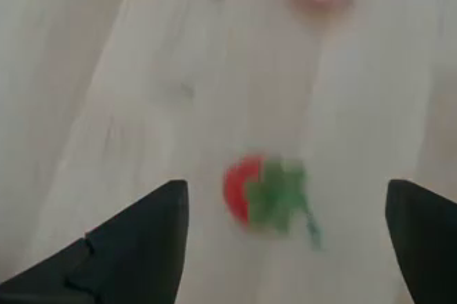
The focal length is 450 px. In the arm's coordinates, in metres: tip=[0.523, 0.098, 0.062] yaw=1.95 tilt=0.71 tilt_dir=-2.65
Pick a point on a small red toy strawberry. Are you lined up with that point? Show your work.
Small red toy strawberry: pixel (264, 181)
Going straight down, the gripper lands at: (295, 234)
Gap right in the image ≈ -0.010 m
Gap up in the image ≈ 0.017 m
Image right, in the arm's axes = (cos(yaw), sin(yaw)) = (cos(1.95), sin(1.95)) = (-0.370, 0.929)
Image up, in the arm's axes = (-sin(yaw), cos(yaw)) = (-0.929, -0.370)
Move = gap right * image right + gap up * image up = -0.010 * (-0.370, 0.929) + 0.017 * (-0.929, -0.370) = (-0.012, -0.016) m
Goal = tip + move = (0.523, 0.098) + (-0.012, -0.016) = (0.511, 0.082) m
Distance to move = sqrt((-0.012)^2 + (-0.016)^2) = 0.02000 m
Lined up (within 0.02 m)? 0.02000 >= 0.02, so no
